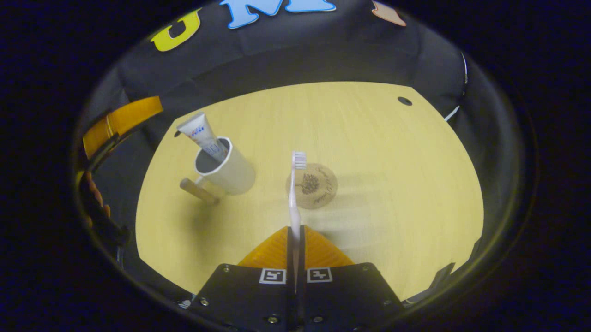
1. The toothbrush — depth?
6.5 inches
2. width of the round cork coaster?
3.0 inches
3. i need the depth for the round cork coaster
10.4 inches
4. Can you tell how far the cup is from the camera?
8.6 inches
